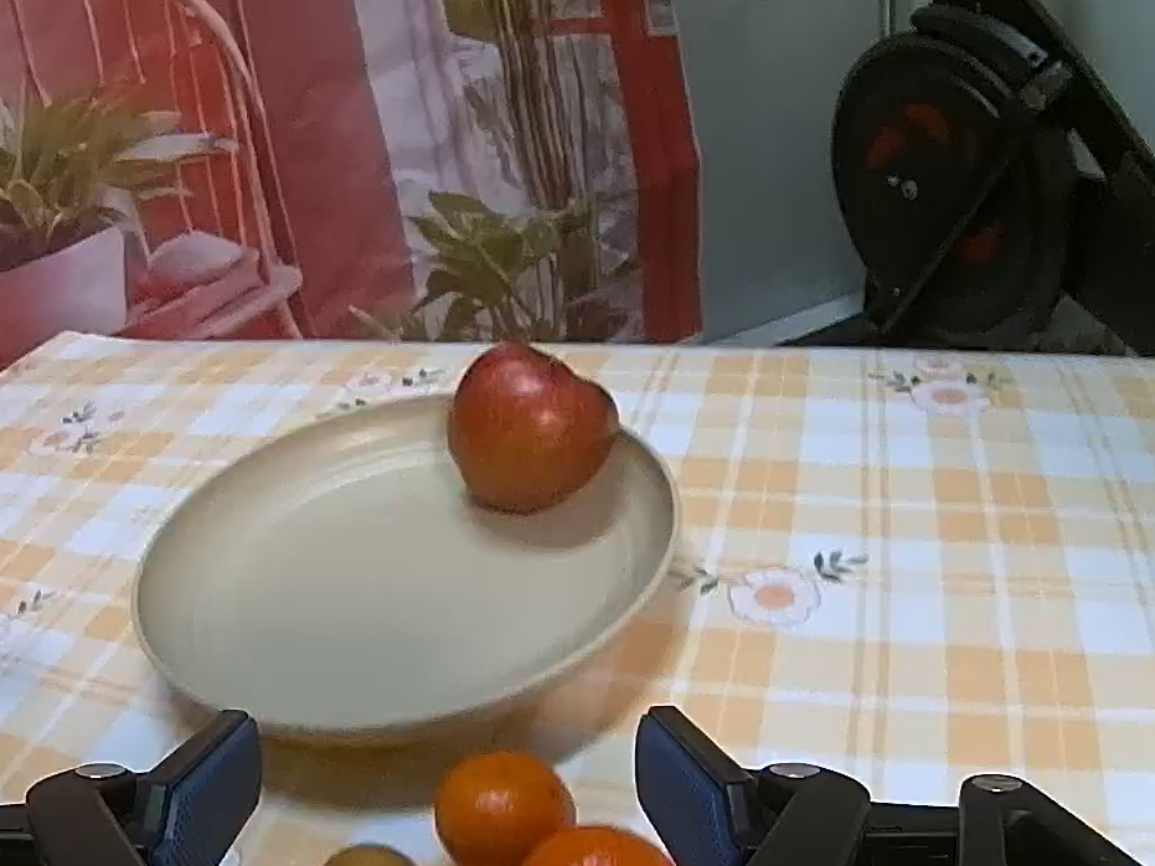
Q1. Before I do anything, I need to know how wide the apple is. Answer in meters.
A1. 0.059

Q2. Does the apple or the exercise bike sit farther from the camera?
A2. exercise bike

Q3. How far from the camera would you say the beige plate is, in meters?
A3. 0.341

